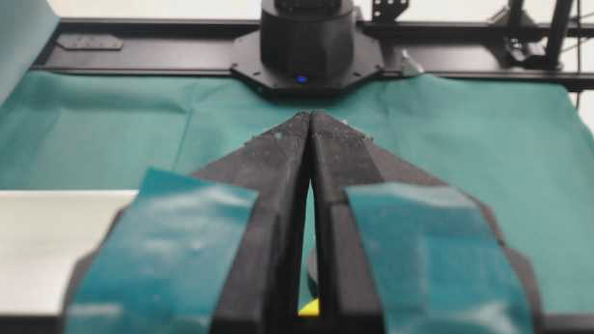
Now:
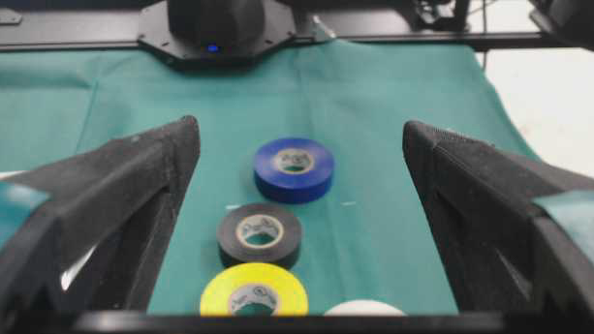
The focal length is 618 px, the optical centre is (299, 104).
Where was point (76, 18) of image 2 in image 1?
[172, 46]
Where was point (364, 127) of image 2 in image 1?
[453, 163]
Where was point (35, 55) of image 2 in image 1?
[135, 80]
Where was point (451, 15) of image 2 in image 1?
[542, 53]
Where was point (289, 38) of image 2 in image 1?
[377, 71]
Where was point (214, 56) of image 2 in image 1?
[303, 87]
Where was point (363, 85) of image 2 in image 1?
[452, 121]
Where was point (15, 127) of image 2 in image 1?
[116, 147]
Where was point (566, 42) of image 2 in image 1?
out of view
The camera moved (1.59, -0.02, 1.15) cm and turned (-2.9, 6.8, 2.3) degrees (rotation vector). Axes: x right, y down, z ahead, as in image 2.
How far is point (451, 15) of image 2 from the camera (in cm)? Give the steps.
Match in image 1: (542, 53)
Lens distortion: small
Corrected for the turn = (542, 53) rotated by (2.9, -6.8, -2.3) degrees = (459, 16)
Parallax in x = 459 - 451 = 8 px, too small to triangulate
Depth ~ 91.8 cm
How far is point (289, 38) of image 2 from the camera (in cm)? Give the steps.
Match in image 1: (377, 71)
Lens distortion: small
Corrected for the turn = (377, 71) rotated by (2.9, -6.8, -2.3) degrees = (301, 38)
Parallax in x = 301 - 289 = 12 px
Pixels from centre = 301 - 299 = 2 px
Depth = (focal length * move right - pixels from centre * move ahead) / parallax = (618 * 1.59 - 2 * 1.15) / 12 = (982.62 - 2.3) / 12 = 980.32 / 12 = 81.7 cm
